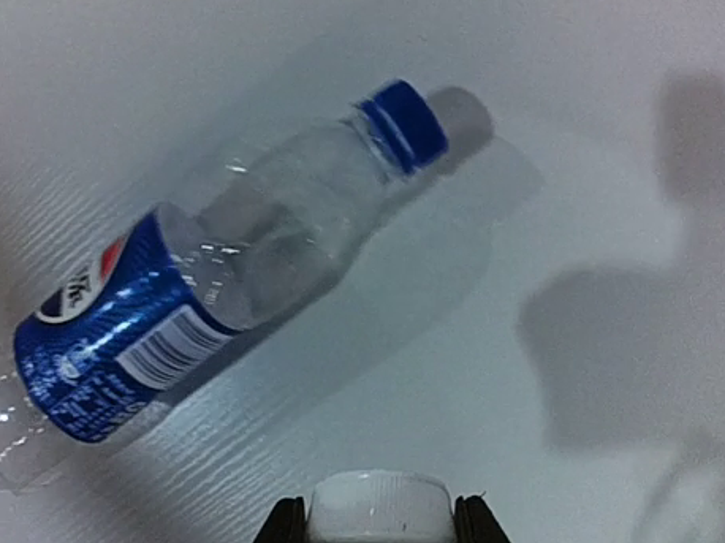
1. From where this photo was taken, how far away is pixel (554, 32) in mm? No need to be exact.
208 millimetres
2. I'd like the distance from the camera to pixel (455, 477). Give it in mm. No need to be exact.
214 millimetres
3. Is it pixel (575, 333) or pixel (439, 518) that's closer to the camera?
pixel (439, 518)
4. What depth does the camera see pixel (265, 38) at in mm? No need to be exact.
216 millimetres
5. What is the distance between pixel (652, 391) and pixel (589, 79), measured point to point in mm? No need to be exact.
138 millimetres
